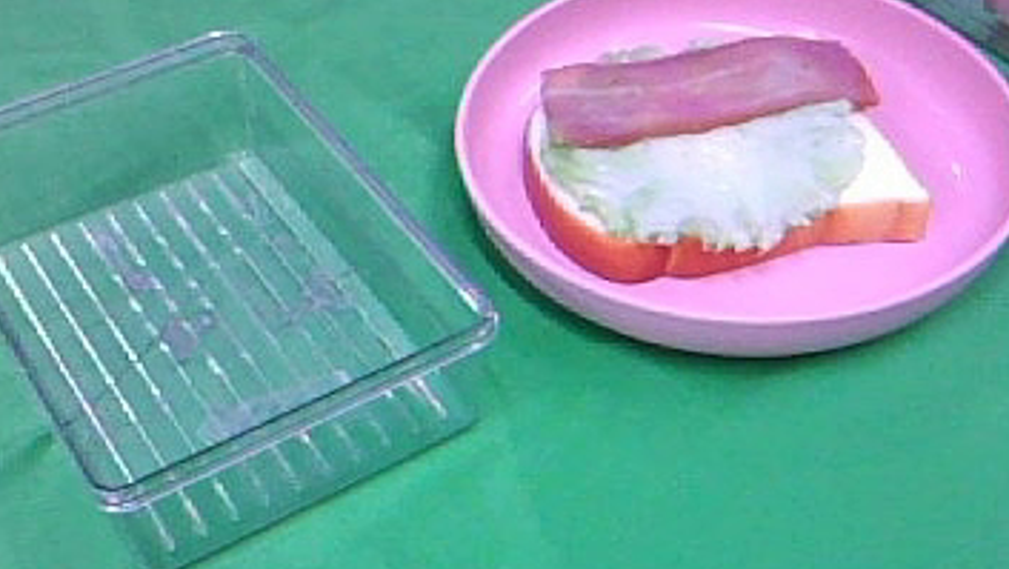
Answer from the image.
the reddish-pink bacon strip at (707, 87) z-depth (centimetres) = 53.5
